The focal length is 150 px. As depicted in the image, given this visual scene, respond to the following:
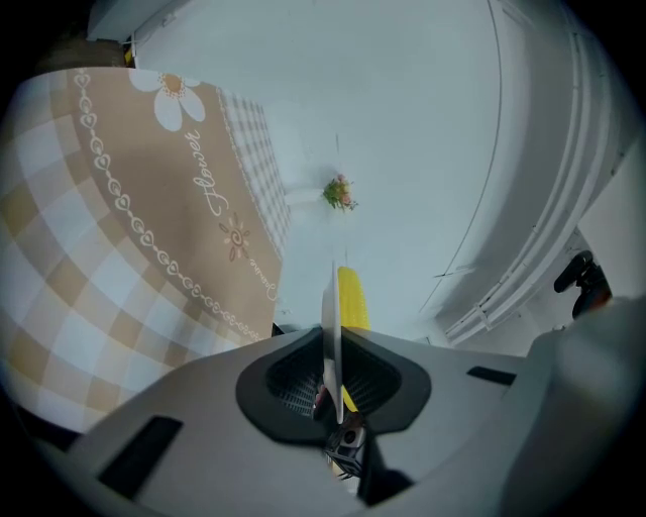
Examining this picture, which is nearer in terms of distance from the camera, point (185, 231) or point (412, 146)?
point (185, 231)

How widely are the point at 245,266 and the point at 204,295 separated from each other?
148 millimetres

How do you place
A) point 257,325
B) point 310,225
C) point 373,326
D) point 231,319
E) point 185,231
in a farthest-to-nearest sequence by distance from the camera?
point 373,326
point 310,225
point 257,325
point 231,319
point 185,231

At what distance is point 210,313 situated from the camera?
0.208 m

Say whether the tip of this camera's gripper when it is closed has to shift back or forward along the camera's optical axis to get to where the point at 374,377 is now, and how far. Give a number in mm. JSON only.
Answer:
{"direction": "back", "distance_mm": 45}

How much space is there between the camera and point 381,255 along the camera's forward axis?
1.174m

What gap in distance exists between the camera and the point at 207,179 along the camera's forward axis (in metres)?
0.230

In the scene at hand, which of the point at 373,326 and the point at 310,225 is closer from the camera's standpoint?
the point at 310,225

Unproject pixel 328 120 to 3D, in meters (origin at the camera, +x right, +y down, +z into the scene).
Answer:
(0.008, -0.627, 0.574)

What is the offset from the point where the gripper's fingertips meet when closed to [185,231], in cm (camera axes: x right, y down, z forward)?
(-22.3, -8.9, 7.1)

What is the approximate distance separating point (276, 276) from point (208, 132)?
46.3 cm

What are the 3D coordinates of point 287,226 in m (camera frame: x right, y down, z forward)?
(-0.206, -0.148, 0.772)

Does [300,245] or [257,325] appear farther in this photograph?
[300,245]

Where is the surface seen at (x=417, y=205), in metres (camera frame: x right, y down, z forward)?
(0.595, -0.326, 0.889)

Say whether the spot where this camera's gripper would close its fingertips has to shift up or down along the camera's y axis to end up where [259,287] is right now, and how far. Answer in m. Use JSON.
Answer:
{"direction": "down", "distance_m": 0.037}

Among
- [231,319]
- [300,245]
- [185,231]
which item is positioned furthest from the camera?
[300,245]

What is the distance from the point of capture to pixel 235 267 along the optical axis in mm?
306

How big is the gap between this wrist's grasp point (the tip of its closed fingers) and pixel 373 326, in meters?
2.475

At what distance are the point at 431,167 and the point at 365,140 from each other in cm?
43.3

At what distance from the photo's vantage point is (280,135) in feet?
1.975

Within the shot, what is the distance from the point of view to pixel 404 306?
183.6 centimetres

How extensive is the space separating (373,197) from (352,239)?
1.066ft

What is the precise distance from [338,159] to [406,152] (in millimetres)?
373

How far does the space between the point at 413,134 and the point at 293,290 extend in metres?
1.473

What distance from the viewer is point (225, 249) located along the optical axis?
278 millimetres

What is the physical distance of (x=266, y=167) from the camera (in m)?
0.550

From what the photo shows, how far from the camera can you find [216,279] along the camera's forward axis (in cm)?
24.0
